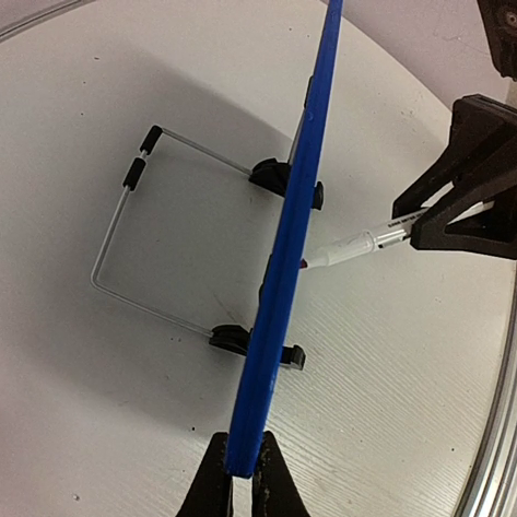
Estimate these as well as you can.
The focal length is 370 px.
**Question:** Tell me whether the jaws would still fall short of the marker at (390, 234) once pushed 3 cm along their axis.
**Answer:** Yes

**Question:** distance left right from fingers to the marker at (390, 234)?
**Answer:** About 6 cm to the right, I think.

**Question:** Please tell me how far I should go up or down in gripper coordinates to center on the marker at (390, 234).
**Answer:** The gripper should go 3 cm up.

